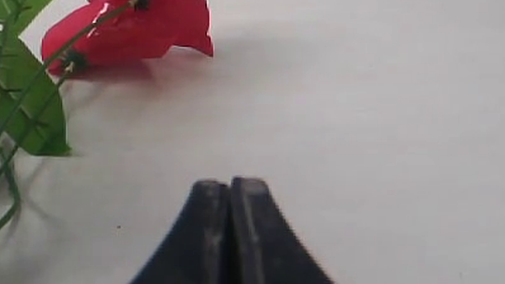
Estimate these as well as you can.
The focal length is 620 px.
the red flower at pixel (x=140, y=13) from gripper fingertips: 31 cm
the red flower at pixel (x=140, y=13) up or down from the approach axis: down
